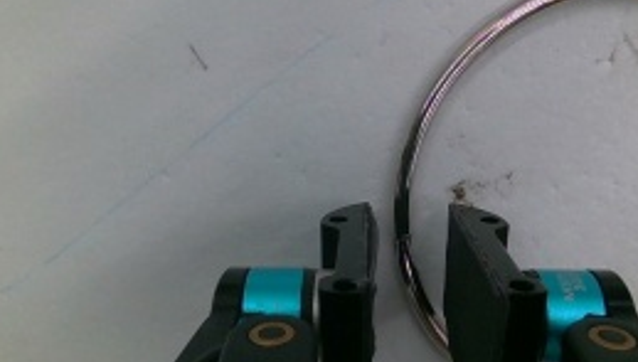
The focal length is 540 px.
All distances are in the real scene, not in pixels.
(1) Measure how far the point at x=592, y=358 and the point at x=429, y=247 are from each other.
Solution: 5cm.
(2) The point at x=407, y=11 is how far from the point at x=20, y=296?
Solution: 10cm.
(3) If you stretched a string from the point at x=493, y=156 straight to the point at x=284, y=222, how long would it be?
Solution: 4cm.
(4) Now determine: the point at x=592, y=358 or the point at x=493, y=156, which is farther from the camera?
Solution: The point at x=493, y=156.
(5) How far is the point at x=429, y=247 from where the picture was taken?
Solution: 11cm.
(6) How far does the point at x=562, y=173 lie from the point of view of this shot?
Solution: 10cm.
